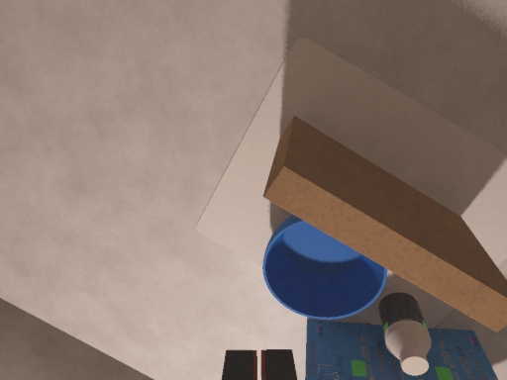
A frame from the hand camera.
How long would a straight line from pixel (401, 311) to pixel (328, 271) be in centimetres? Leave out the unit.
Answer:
11
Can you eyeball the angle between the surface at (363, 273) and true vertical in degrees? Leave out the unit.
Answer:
22
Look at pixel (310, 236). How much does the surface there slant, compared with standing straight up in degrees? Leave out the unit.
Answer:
90
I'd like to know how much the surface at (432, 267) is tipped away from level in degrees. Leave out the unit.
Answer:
0
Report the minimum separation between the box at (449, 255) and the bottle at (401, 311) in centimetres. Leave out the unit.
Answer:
9
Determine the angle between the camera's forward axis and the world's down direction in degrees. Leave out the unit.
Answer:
26
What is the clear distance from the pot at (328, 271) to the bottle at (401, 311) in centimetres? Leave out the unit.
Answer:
4
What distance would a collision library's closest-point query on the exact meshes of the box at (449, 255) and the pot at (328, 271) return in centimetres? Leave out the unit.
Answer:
2
